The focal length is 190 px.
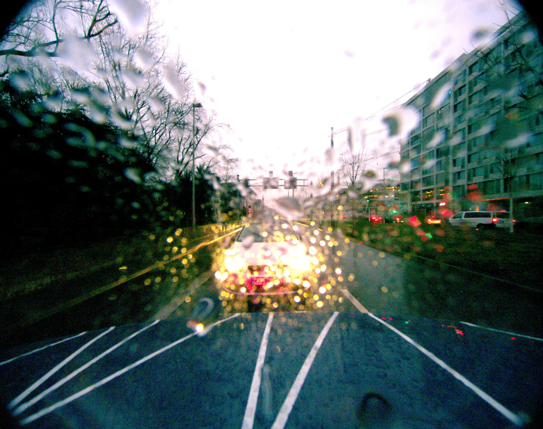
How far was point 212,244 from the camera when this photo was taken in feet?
37.4

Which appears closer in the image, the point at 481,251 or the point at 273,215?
the point at 481,251

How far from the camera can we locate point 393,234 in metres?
13.3

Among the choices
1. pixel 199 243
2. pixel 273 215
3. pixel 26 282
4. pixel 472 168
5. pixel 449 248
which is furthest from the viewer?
pixel 472 168

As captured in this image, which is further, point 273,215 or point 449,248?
point 273,215

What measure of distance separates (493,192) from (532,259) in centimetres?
4045

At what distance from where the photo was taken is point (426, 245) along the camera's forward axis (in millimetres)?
8883

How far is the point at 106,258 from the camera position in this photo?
208 inches

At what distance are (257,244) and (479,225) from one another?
915 inches

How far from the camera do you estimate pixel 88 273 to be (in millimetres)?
4752

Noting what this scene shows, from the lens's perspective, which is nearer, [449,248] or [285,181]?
[449,248]

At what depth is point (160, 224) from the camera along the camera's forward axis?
12.3 m

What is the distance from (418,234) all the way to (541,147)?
33406mm

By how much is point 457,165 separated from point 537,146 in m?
12.6

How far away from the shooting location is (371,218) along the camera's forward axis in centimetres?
3388

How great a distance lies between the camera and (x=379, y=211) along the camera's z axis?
213ft

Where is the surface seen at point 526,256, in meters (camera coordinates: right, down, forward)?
(8.43, 1.30, 6.32)

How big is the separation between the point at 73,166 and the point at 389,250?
42.5 feet

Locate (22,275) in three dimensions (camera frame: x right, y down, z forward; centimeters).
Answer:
(-460, 109, 350)

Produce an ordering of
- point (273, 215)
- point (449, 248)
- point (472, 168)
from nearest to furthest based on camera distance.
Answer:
point (449, 248), point (273, 215), point (472, 168)

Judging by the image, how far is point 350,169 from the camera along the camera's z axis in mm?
14342

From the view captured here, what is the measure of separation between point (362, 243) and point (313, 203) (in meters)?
19.5

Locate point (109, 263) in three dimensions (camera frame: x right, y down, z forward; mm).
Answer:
(-4597, 1316, 5375)
